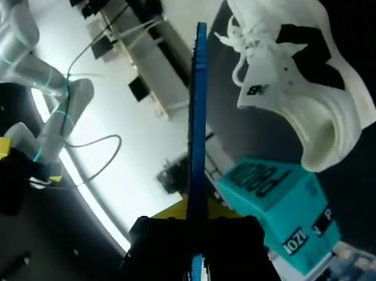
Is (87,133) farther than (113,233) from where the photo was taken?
Yes

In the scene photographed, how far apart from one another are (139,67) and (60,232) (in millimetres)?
2869

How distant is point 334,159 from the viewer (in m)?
0.178

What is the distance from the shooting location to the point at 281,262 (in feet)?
8.545

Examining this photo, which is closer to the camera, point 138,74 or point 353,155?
point 353,155

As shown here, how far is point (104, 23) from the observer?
298.7 cm

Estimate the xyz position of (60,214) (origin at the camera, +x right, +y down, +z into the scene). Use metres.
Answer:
(-2.151, 1.288, 2.646)

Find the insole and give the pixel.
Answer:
(200, 110)

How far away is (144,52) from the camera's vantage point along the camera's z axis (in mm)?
3168

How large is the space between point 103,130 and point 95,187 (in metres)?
0.997

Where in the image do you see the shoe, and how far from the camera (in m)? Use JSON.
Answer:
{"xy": [301, 76], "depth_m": 0.169}

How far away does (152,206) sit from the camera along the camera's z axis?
3.189 metres

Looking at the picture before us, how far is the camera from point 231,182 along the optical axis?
0.635m

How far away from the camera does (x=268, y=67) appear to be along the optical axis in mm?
190

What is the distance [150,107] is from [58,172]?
9.897 feet

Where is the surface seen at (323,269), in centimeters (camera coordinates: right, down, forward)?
(185.1, 189.8, 184.1)

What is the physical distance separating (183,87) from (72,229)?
313.3 cm

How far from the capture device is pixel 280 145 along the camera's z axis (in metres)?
0.467

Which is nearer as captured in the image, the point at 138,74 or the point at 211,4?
the point at 211,4
